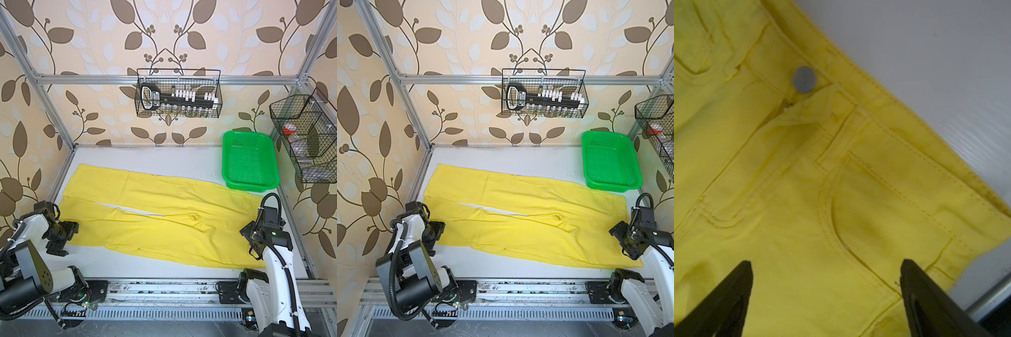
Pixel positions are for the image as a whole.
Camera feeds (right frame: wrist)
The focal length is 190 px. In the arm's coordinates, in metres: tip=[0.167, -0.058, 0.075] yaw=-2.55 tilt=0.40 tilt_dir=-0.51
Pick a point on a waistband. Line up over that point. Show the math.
Waistband: at (914, 163)
Where the gripper would land: (836, 220)
Offset right in the picture ≈ 0.058 m
Offset up in the picture ≈ 0.045 m
Picture right, in the arm's axes = (cos(yaw), sin(yaw)) = (cos(-2.55), sin(-2.55)) = (-0.830, -0.558)
Picture up, in the arm's axes = (-sin(yaw), cos(yaw)) = (0.558, -0.830)
Move = offset right × picture right + offset up × picture up = 0.058 × (-0.830, -0.558) + 0.045 × (0.558, -0.830) = (-0.023, -0.070) m
Goal = tip + move = (0.167, -0.058) + (-0.023, -0.070) = (0.144, -0.128) m
Length of the move = √((-0.023)² + (-0.070)²) = 0.074 m
Lined up already (within 0.02 m)? 0.074 ≥ 0.02, so no
